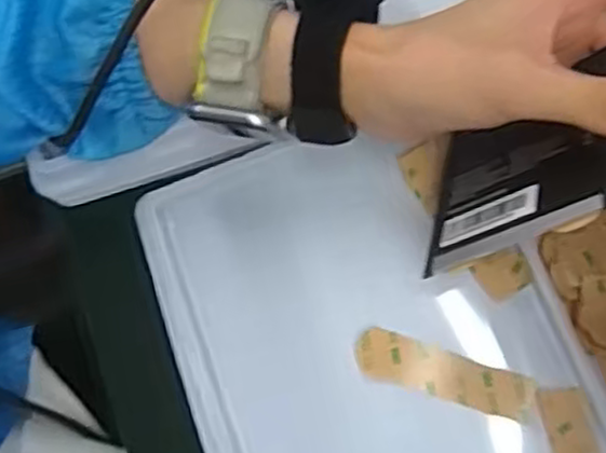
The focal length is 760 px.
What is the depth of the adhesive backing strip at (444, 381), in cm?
34.0
